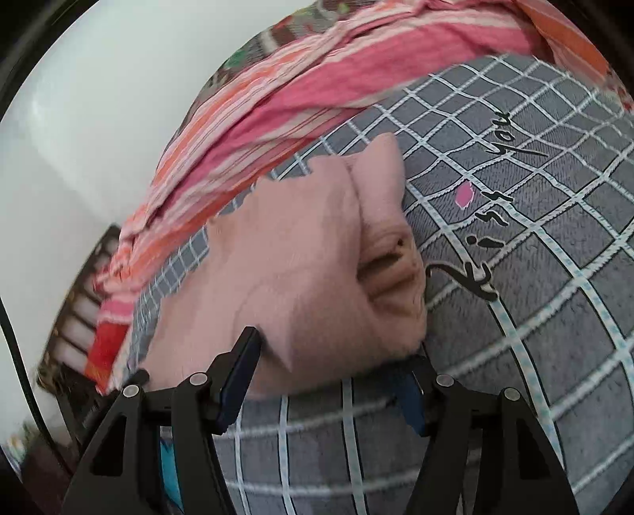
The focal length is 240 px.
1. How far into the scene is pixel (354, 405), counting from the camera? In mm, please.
Roughly 101 millimetres from the viewpoint.
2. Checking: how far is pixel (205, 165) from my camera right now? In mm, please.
380 millimetres.
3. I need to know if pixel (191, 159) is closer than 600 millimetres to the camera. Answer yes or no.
Yes.
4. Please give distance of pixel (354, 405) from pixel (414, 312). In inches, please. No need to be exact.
It's about 2 inches.
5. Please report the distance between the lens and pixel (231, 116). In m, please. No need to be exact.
Somewhere near 0.32 metres.
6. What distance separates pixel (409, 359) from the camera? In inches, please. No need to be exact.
It's about 3 inches away.
